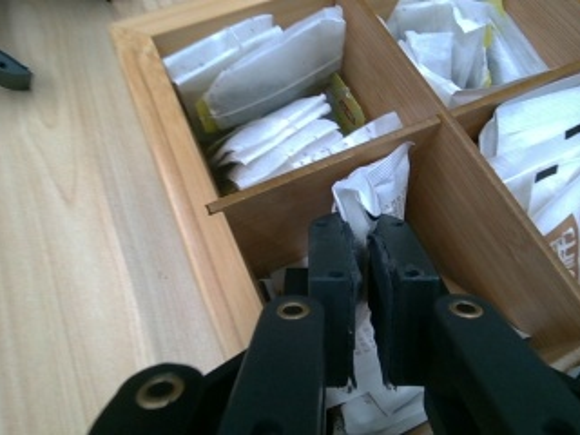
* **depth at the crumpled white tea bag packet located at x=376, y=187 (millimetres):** 97
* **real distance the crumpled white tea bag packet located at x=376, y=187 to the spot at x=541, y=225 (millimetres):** 56
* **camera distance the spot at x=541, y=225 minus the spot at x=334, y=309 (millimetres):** 37
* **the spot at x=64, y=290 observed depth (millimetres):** 176
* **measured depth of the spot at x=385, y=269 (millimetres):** 78
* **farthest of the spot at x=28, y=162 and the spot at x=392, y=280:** spot at x=28, y=162
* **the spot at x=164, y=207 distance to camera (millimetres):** 190
